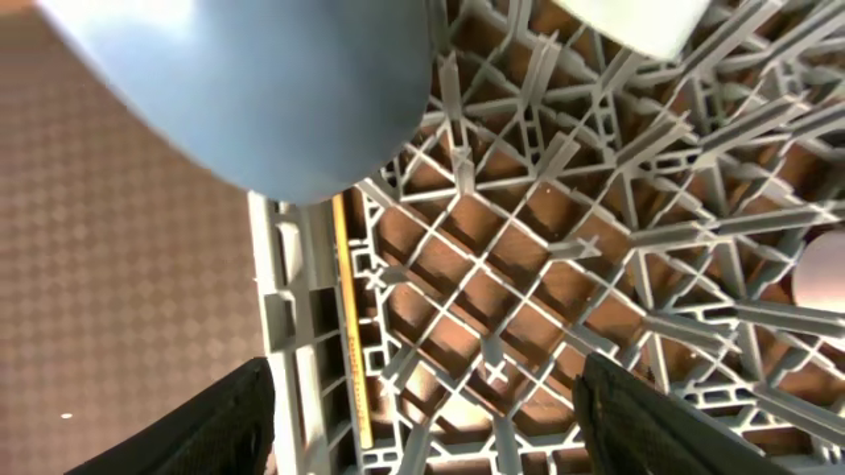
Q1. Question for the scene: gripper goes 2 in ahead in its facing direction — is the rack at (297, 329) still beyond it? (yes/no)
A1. yes

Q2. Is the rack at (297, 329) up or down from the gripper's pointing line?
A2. down

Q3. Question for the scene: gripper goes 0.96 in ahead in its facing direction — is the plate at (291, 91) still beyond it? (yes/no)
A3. yes

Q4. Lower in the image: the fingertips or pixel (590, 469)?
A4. pixel (590, 469)

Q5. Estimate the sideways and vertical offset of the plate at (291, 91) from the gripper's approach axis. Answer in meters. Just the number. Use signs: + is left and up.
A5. [0.036, 0.058]

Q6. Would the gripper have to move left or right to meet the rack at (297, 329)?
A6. left

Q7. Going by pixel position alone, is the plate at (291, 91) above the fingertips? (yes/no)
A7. yes

